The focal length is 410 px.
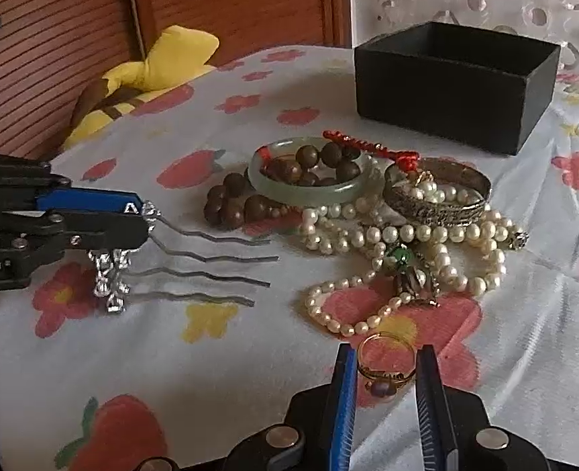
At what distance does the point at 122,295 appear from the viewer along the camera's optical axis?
0.661 feet

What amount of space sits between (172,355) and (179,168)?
163 mm

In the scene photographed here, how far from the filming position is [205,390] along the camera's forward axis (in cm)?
15.2

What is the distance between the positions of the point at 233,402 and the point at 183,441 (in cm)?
2.5

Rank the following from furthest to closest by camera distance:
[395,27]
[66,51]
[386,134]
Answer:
[395,27] > [66,51] > [386,134]

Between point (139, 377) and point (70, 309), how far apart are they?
0.072m

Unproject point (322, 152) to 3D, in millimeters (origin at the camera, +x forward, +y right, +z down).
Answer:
(230, 18, -47)

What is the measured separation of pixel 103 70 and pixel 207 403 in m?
0.909

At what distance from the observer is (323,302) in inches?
6.90

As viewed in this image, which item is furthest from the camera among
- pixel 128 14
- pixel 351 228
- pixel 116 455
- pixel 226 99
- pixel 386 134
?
pixel 128 14

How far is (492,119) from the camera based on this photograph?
0.232 meters

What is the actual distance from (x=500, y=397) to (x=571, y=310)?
2.20 inches

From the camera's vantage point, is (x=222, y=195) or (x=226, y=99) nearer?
(x=222, y=195)

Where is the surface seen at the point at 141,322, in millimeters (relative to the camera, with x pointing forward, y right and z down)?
(186, -72, 39)

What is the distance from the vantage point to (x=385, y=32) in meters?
2.140

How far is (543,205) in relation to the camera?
0.652 feet

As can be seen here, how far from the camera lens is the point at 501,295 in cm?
15.9

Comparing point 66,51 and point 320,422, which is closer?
point 320,422

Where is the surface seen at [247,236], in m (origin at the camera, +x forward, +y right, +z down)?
(0.219, -0.022, 0.001)

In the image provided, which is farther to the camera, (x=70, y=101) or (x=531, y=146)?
(x=70, y=101)

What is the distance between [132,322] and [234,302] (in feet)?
0.173

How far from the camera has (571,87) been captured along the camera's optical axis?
98.9 centimetres

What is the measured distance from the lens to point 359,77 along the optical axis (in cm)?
28.6
